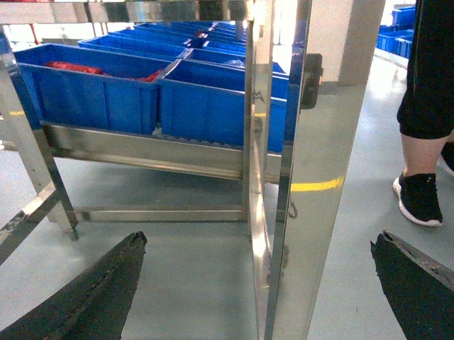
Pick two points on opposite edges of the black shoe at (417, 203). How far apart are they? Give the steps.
Real size ≈ 18.7 cm
Edges: (413, 176), (421, 225)
Size in the image = √((421 - 413)² + (225 - 176)²) = 50 px
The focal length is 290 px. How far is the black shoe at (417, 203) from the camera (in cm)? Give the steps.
Depth = focal length · real size / size in the image = 290 · 18.7 / 50 = 108.5 cm
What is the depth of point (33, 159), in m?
0.745
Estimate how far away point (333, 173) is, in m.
0.184
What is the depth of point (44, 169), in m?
0.760
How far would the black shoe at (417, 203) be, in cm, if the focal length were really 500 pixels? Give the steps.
Depth = focal length · real size / size in the image = 500 · 18.7 / 50 = 187.0 cm
